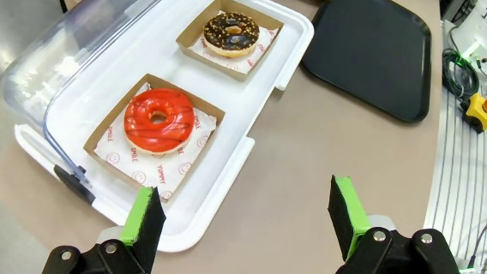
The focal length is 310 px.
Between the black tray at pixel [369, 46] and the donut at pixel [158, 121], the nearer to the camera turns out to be the donut.
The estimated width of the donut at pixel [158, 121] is 8.9 cm.
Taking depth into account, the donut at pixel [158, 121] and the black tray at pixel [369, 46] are 43.0 cm apart.
